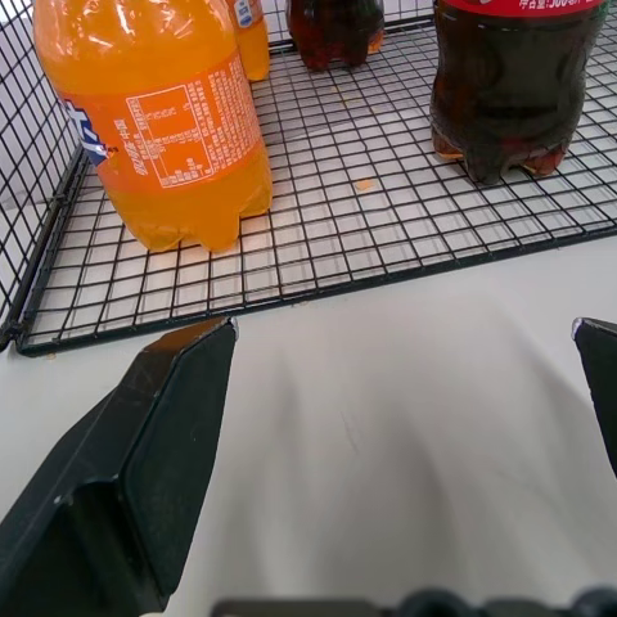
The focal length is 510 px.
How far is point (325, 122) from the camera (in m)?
0.285
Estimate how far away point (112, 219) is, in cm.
23.7
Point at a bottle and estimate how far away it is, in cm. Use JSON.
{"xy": [147, 76], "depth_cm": 15.9}
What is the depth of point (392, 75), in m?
0.326
